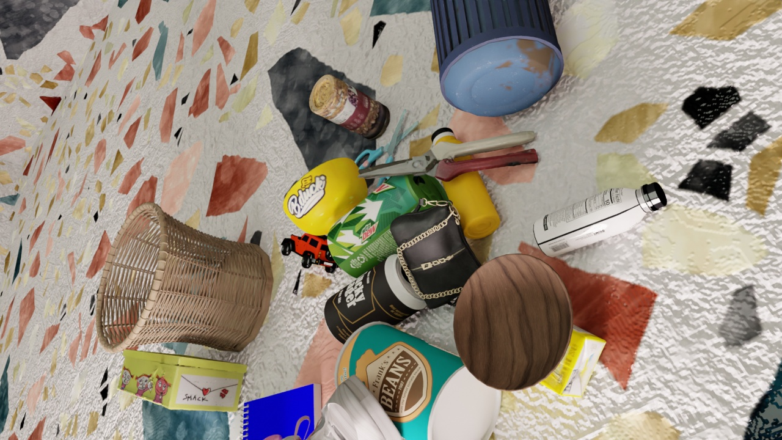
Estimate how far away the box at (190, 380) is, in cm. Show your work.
Opposite edges: (120, 375), (240, 391)
Actual span ≈ 20.0 cm
Span in pixels = √((240 − 120)² + (391 − 375)²) = 121 px
Focal length ≈ 560 px
Distance from the camera = focal length × actual span / span in pixels = 560 × 20.0 / 121 = 92.6 cm
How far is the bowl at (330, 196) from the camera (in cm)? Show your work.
Opposite edges: (293, 223), (356, 164)
Actual span ≈ 11.7 cm
Span in pixels = √((356 − 293)² + (223 − 164)²) = 86 px
Distance from the camera = focal length × actual span / span in pixels = 560 × 11.7 / 86 = 76.2 cm
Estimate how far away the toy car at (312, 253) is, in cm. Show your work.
Opposite edges: (280, 250), (334, 261)
Actual span ≈ 8.0 cm
Span in pixels = √((334 − 280)² + (261 − 250)²) = 55 px
Distance from the camera = focal length × actual span / span in pixels = 560 × 8.0 / 55 = 81.5 cm
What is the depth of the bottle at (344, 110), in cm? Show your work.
Opposite edges: (312, 89), (387, 126)
Actual span ≈ 11.8 cm
Span in pixels = √((387 − 312)² + (126 − 89)²) = 84 px
Distance from the camera = focal length × actual span / span in pixels = 560 × 11.8 / 84 = 78.7 cm
